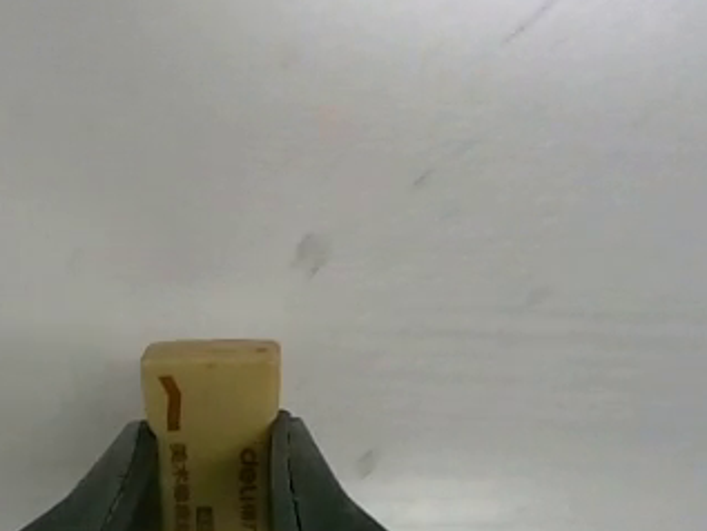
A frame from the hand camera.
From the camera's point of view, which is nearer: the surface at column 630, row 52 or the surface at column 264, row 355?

surface at column 264, row 355

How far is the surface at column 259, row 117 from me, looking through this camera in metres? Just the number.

0.177

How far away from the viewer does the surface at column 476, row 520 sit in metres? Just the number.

0.192

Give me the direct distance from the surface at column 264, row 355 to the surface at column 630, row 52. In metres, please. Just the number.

0.099

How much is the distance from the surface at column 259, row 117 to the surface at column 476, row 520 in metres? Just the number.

0.097

